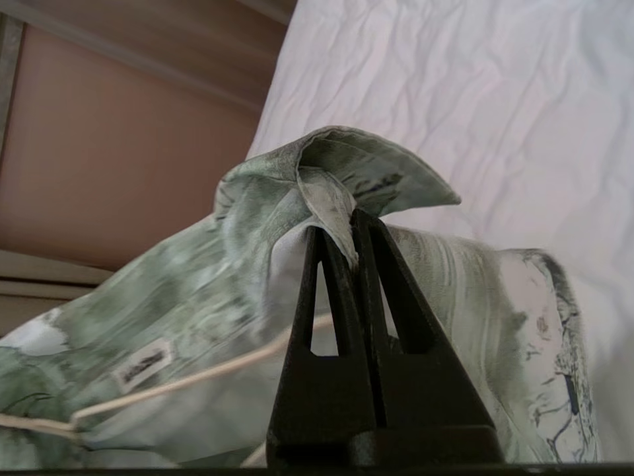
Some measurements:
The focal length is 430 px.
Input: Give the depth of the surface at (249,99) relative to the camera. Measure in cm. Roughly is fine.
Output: Estimated at 151 cm.
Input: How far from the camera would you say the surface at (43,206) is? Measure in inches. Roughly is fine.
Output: Looks like 54 in.
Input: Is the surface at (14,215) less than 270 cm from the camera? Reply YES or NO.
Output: YES.
